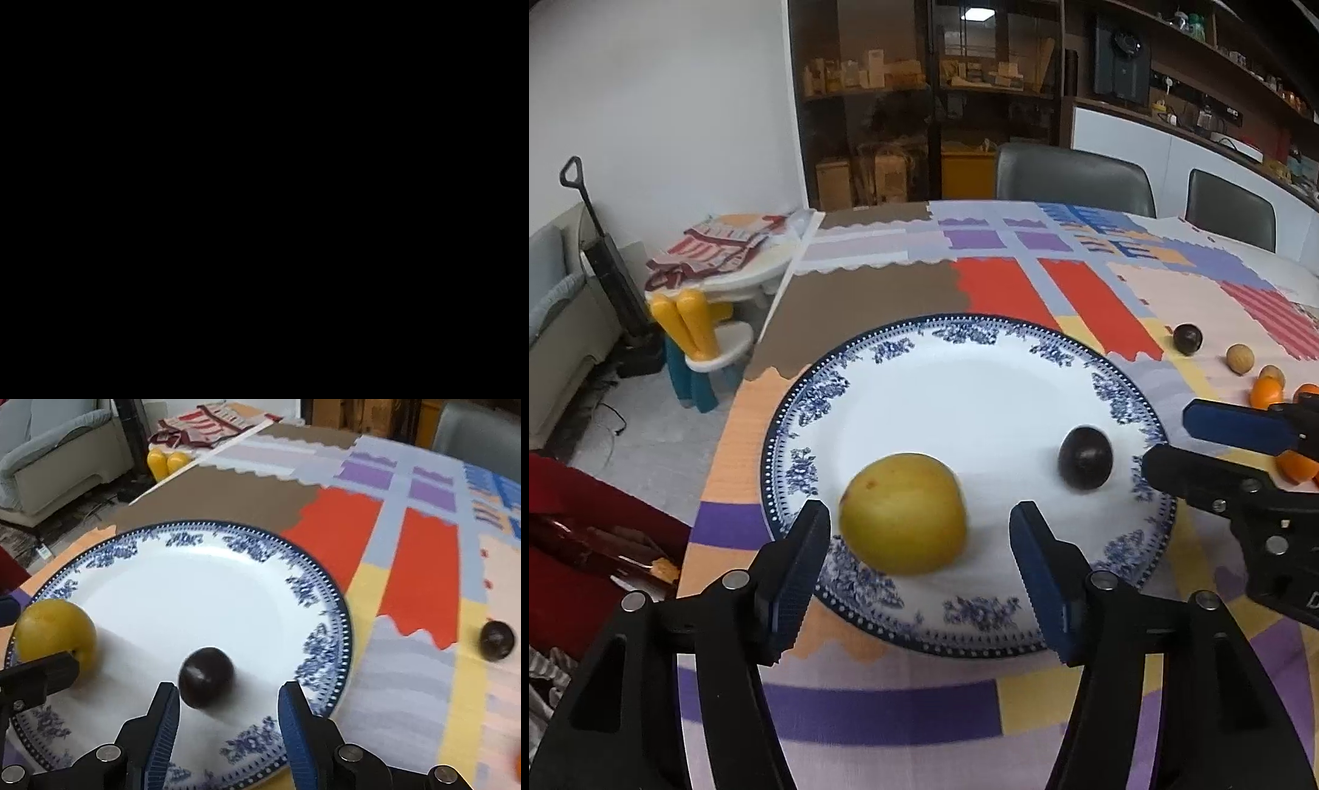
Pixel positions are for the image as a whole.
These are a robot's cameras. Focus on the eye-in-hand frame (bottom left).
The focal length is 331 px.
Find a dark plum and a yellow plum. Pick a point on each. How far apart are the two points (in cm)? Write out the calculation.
Dark plum: at (206, 677), depth ≈ 14.7 cm
Yellow plum: at (57, 633), depth ≈ 15.1 cm
Gap in the image plane ≈ 7.9 cm
Depth gap = 15.1 − 14.7 = 0.4 cm
Straight-line distance = √(gap in the image plane² + depth gap²) = √(7.9² + 0.4²) = 7.9 cm
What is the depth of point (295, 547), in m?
0.23
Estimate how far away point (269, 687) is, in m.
0.16
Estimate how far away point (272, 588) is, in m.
0.22
